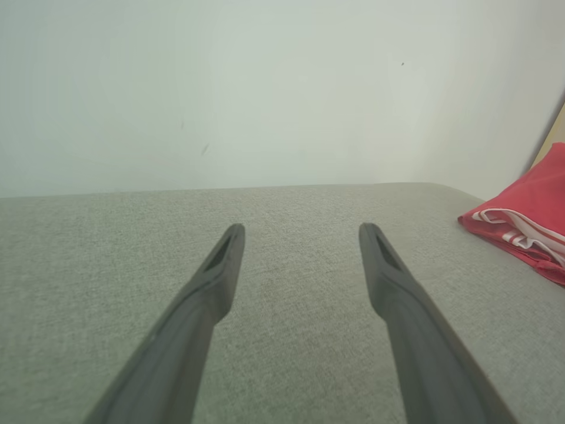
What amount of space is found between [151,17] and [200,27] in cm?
6.1

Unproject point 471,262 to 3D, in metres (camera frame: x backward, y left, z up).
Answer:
(-0.240, -0.168, -0.045)

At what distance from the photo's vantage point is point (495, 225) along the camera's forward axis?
0.967 feet

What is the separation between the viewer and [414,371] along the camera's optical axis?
0.199 feet

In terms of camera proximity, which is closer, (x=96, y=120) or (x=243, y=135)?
(x=96, y=120)

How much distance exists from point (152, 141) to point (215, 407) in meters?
0.399

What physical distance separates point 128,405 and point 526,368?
19.8 cm

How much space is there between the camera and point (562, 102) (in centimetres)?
82.7

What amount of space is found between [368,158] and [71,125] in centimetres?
53.6

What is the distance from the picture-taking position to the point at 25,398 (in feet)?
0.311

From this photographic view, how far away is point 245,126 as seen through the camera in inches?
18.87

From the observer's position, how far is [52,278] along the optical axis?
14.7cm

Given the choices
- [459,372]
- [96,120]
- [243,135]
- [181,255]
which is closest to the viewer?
[459,372]

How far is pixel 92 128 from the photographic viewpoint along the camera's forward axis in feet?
1.252

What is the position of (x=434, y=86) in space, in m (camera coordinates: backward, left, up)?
(-0.621, -0.340, 0.282)

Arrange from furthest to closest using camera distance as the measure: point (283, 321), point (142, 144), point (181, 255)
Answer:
point (142, 144), point (181, 255), point (283, 321)

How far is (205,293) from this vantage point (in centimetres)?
7.6

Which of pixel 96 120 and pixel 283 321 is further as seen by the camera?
pixel 96 120

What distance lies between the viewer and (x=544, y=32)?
671 millimetres

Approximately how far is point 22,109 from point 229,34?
0.896 feet

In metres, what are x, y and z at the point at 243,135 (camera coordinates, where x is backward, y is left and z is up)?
(-0.485, 0.063, 0.128)

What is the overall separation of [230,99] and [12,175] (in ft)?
0.987

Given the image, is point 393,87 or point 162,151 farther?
point 393,87
